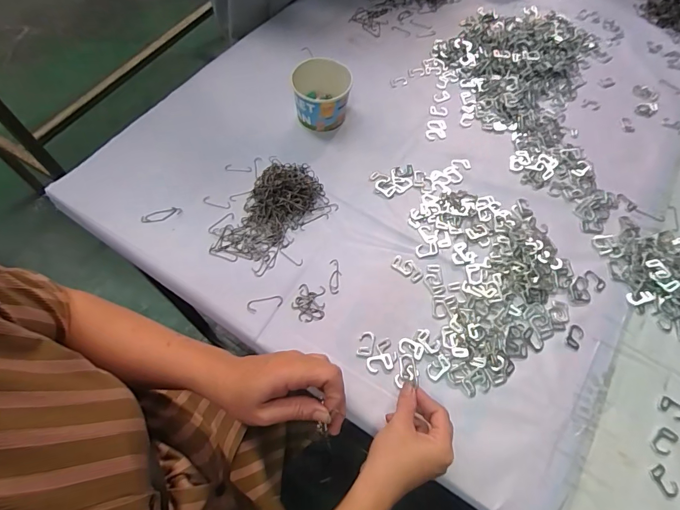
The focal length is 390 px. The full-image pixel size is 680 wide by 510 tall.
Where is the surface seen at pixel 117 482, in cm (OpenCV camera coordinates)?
(-15.4, 15.8, 27.0)

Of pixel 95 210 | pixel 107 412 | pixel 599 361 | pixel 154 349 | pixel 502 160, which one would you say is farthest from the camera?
pixel 502 160

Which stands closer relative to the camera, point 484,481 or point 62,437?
point 62,437

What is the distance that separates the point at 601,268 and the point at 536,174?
0.171 m

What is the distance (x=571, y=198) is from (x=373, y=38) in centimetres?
47.7

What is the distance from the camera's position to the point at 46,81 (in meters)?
1.817

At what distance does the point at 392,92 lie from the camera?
69.4 cm

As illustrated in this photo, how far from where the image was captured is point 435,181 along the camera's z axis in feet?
1.979

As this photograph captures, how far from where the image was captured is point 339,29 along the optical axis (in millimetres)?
766

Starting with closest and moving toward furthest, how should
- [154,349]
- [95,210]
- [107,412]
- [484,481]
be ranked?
[107,412]
[154,349]
[484,481]
[95,210]

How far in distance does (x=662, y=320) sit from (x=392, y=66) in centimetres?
58.5

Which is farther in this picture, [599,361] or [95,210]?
[95,210]

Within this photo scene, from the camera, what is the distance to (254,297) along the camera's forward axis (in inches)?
19.84

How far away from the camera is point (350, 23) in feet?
2.551

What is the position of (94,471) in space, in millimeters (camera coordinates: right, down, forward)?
(-163, 144, 259)

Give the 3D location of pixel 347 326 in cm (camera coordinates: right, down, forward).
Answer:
(0.9, 9.1, 49.4)

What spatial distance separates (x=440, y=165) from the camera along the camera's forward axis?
2.022 ft

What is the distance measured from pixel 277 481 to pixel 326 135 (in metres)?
0.523

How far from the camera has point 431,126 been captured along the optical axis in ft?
2.153

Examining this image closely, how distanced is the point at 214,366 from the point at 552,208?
52.1cm

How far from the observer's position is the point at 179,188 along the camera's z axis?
1.916ft

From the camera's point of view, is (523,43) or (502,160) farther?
(523,43)

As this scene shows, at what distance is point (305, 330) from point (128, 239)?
27.6 cm
